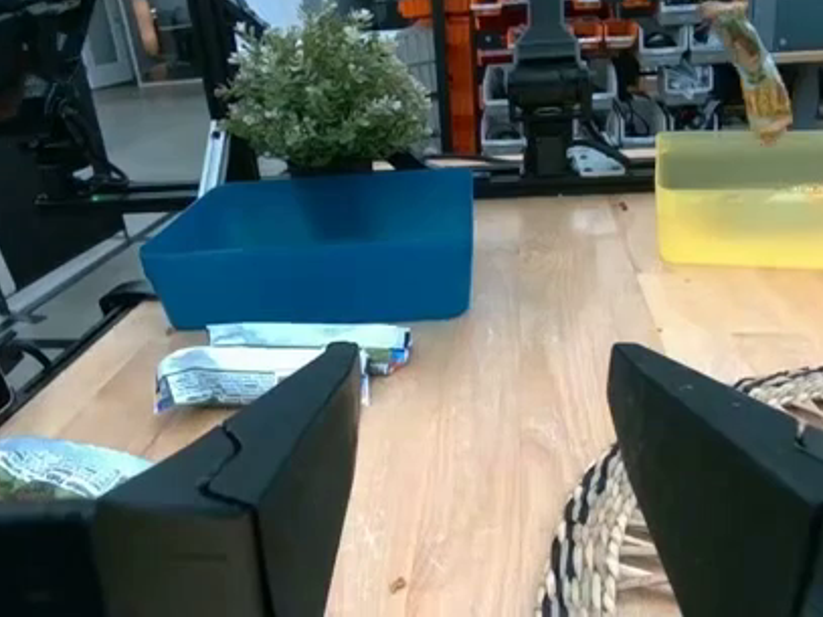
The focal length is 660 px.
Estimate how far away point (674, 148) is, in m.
0.676
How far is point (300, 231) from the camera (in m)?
0.652
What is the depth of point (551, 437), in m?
0.353
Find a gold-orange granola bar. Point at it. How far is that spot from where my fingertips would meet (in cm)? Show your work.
Where the fingertips would meet: pixel (487, 366), depth ≈ 10.9 cm
Gold-orange granola bar: pixel (761, 75), depth ≈ 56.4 cm
Forward = object depth − fingertip depth = 56.4 − 10.9 = 45.5 cm
Right of the fingertips ≈ 28.3 cm
Down from the fingertips ≈ -17.4 cm
Total distance = √(forward² + right² + down²) = √(45.5² + 28.3² + (-17.4)²) = 56.3 cm
